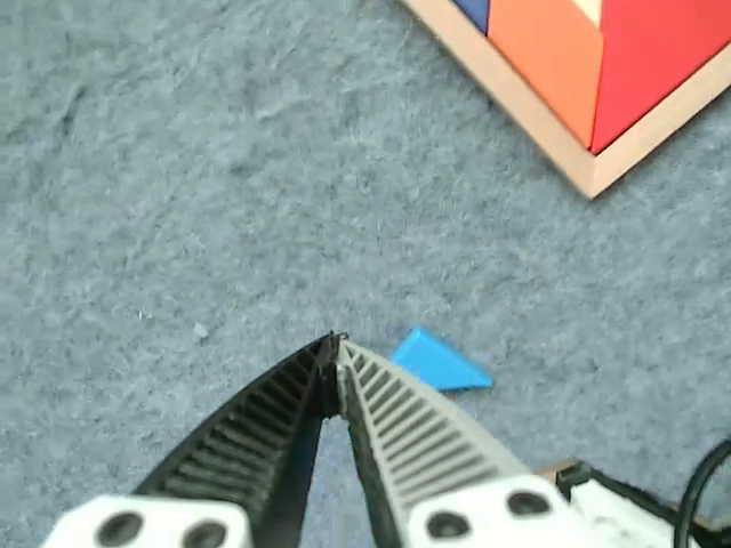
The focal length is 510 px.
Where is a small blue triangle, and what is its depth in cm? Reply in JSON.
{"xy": [425, 356], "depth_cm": 19.2}
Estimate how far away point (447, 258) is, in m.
0.19
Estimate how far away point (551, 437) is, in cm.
19.8
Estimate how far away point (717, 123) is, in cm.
16.5
